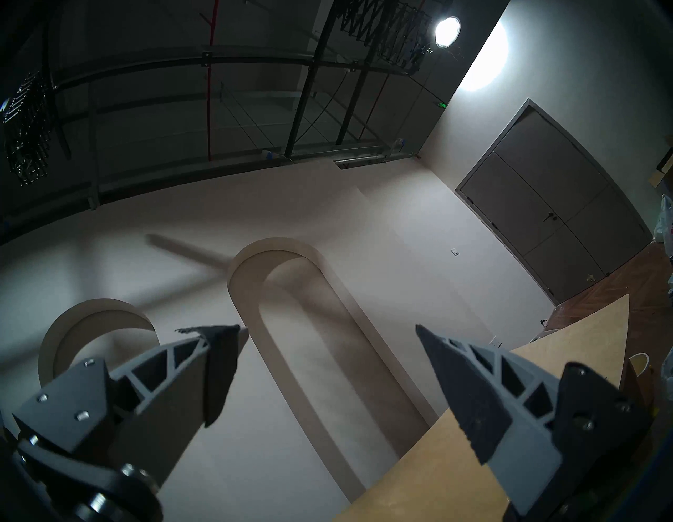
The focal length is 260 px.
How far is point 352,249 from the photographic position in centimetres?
219.9

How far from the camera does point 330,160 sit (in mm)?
2886

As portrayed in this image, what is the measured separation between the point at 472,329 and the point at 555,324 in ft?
4.378

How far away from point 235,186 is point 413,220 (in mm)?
2005

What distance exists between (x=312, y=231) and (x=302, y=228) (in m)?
0.088

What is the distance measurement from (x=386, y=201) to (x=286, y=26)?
93.48 inches

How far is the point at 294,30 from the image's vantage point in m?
2.611

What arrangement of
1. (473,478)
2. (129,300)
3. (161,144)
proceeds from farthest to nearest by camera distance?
(161,144) → (129,300) → (473,478)

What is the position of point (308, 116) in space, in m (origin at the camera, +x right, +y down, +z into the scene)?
(-0.391, -2.331, 3.958)

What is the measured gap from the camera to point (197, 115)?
3119 mm

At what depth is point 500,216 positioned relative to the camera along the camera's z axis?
3.216 metres

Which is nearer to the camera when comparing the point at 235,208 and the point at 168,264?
the point at 168,264

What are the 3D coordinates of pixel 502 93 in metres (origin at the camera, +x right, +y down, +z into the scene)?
(2.072, -2.045, 2.686)

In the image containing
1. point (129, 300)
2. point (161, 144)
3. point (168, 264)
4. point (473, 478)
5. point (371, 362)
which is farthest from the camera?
point (161, 144)

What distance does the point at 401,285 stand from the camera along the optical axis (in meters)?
2.139

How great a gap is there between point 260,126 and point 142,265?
3.044 m

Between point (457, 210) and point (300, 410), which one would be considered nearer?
point (300, 410)

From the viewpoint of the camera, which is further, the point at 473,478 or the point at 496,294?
the point at 496,294

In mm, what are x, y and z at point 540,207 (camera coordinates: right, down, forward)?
(2515, -648, 2780)

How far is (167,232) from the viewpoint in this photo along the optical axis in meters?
1.782

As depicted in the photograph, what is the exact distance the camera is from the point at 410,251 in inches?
94.27

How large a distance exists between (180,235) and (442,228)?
2787 millimetres

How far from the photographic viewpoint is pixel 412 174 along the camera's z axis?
11.835ft
